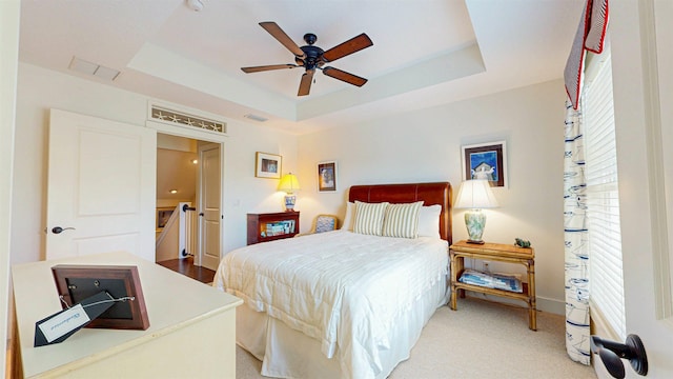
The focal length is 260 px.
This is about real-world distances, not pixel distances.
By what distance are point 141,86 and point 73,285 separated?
2817mm

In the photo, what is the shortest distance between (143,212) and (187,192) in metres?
3.62

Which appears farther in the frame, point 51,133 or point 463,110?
point 463,110

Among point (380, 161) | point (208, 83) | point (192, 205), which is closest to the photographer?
point (208, 83)

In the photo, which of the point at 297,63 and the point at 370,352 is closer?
the point at 370,352

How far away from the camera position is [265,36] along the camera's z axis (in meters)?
2.45

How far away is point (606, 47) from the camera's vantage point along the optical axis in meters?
1.44

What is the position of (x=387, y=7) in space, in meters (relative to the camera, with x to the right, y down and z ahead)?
(0.41, -1.44, 2.10)

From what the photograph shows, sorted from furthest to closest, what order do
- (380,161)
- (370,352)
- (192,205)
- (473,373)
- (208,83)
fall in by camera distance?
(192,205) > (380,161) > (208,83) > (473,373) > (370,352)

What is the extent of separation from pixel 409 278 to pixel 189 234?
4.76m

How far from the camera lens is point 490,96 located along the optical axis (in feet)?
9.89

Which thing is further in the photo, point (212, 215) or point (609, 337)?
point (212, 215)

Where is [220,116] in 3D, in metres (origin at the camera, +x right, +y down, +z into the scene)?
(-1.69, -1.06, 3.84)

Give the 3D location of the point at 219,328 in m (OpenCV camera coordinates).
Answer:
(-0.41, 0.48, 0.92)

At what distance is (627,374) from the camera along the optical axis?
0.59m

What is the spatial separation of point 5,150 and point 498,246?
10.2 feet

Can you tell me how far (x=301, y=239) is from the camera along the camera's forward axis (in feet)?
9.29

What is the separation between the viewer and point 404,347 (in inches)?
75.0

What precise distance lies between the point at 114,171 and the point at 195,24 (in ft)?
5.67

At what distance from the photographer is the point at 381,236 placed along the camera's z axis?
124 inches

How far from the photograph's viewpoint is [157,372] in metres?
0.78

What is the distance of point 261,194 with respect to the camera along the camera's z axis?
174 inches

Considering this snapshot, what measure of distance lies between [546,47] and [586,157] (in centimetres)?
96
